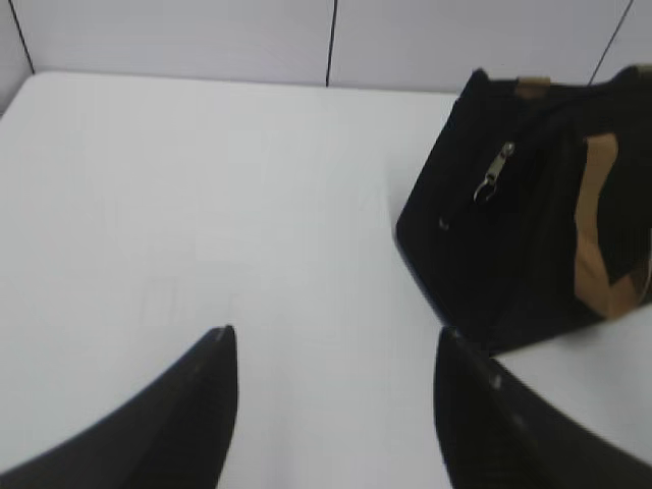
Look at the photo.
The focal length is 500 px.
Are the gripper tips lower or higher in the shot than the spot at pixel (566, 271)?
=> Lower
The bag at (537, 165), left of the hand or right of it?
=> right
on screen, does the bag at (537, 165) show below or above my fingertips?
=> Above
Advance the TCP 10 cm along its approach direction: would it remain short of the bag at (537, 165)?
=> Yes
